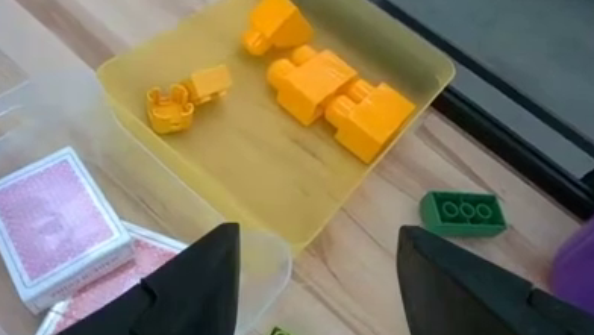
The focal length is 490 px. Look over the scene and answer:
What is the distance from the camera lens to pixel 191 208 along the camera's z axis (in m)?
0.353

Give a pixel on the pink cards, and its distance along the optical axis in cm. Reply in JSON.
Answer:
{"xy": [50, 225], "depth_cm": 29.3}

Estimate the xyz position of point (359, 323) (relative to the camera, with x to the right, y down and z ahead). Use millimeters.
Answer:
(44, 111, 354)

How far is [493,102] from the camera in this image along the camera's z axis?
76.33 inches

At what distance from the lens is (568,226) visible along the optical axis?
1.526 ft

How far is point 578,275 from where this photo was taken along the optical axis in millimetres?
385

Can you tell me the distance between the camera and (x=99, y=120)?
0.384m

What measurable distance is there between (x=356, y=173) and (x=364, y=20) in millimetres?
147

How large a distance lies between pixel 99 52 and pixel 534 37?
231.9cm

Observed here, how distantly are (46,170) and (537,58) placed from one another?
2309 mm

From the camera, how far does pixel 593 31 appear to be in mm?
2478

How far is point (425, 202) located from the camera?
41.8 cm

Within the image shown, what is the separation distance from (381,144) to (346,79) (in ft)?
0.221

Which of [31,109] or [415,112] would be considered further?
[415,112]

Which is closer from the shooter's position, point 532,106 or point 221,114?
point 221,114

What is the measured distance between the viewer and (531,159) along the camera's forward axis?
479mm

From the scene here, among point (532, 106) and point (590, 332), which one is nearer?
point (590, 332)

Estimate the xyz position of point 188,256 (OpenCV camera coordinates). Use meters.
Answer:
(-0.019, 0.016, 0.086)
